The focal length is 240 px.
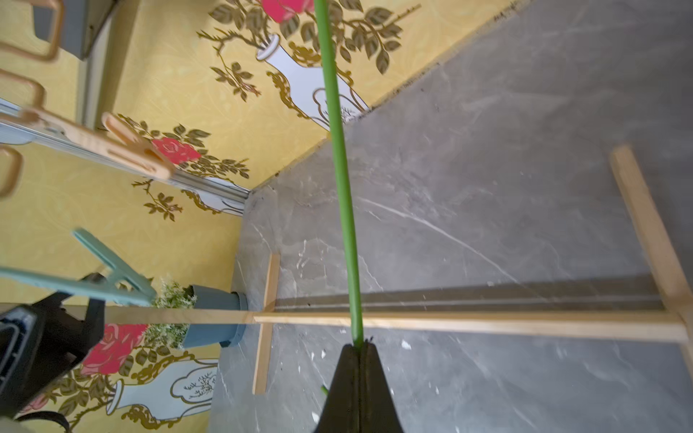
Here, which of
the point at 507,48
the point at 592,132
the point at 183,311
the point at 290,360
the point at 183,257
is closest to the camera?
the point at 592,132

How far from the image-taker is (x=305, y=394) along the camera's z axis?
42.1 centimetres

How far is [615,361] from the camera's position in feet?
0.659

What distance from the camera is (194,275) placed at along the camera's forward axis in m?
0.739

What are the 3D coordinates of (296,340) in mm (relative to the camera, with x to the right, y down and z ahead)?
(-112, 223, 476)

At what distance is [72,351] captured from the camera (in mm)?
210

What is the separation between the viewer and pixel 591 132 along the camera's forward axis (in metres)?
0.252

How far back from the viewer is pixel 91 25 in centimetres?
25.7

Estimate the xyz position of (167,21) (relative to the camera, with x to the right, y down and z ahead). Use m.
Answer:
(-0.307, -0.300, 0.399)

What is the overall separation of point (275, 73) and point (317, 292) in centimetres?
41.1

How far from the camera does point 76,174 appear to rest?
606 millimetres

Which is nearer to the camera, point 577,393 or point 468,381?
point 577,393

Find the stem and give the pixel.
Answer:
[348, 224]

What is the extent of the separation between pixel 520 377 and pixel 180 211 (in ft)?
2.894

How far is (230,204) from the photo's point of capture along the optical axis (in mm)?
863

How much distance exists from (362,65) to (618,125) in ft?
1.263

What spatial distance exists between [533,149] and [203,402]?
0.935 m

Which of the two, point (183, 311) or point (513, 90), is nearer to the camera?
point (513, 90)
